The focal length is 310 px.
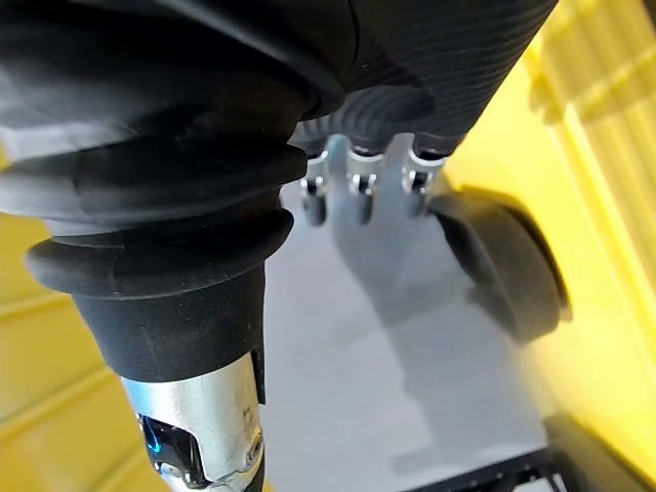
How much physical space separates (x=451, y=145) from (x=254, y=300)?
0.092 meters

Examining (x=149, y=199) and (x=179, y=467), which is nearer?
(x=149, y=199)

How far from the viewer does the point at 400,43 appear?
6.4cm

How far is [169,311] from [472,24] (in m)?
0.089

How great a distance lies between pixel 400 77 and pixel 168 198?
2.39 inches

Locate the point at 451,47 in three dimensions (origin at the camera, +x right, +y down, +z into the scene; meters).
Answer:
(0.028, -0.046, 0.068)

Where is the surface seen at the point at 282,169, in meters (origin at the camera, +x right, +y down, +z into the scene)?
(-0.008, -0.018, 0.063)

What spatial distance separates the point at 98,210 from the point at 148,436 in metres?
0.069

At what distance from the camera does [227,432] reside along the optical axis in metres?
0.091

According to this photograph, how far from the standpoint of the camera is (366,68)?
0.225 ft

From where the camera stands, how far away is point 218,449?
0.091 metres

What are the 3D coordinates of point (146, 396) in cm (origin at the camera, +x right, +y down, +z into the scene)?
(-4.5, 3.6, 8.0)

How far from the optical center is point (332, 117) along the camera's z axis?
0.290 ft

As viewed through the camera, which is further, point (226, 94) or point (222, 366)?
point (222, 366)

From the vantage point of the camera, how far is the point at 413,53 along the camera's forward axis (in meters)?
0.068

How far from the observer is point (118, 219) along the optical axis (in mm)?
55

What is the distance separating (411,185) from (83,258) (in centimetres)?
13.8

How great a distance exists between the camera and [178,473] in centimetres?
9.0

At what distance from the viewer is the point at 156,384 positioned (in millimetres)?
79

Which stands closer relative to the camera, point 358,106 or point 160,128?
point 160,128

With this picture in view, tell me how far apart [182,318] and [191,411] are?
3.1 centimetres
